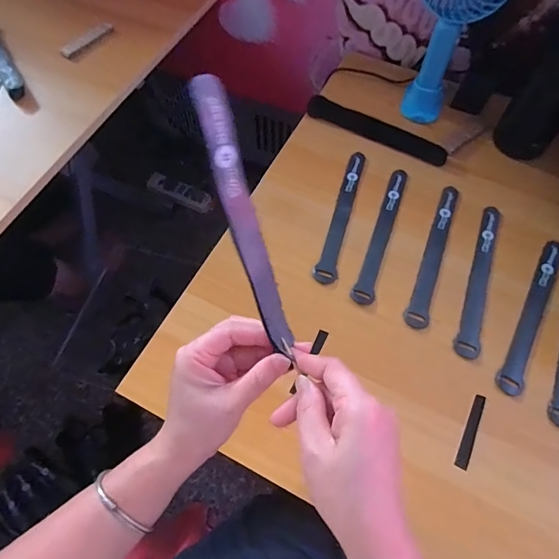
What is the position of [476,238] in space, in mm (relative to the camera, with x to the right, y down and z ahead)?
(237, -49, 490)

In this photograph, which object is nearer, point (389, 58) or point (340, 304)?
point (340, 304)

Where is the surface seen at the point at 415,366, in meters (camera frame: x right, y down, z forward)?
(0.140, 0.089, 0.417)

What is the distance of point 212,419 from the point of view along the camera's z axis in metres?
0.288

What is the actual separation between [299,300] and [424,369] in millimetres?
146

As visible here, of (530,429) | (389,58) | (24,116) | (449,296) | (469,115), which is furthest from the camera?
(389,58)

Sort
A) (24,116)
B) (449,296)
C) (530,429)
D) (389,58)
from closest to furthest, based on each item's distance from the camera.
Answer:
(530,429) < (449,296) < (24,116) < (389,58)

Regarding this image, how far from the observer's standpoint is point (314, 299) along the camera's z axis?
0.444m

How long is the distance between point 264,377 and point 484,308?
11.16 inches

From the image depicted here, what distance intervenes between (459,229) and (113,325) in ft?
2.453

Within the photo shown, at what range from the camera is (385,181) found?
53.3 cm

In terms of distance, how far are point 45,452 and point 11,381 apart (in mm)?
187

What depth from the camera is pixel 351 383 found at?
0.256m

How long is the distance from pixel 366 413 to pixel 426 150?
445 mm

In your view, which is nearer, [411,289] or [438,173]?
[411,289]

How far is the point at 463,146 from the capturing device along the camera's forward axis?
575 mm

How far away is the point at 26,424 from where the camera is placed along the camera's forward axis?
867 mm

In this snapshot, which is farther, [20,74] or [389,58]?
[389,58]

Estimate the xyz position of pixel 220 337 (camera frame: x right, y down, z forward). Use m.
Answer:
(-0.042, 0.042, 0.293)

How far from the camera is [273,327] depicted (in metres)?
0.291

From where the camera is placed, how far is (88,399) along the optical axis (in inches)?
34.88

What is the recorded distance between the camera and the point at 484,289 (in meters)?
0.454

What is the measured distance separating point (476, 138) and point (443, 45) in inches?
5.25
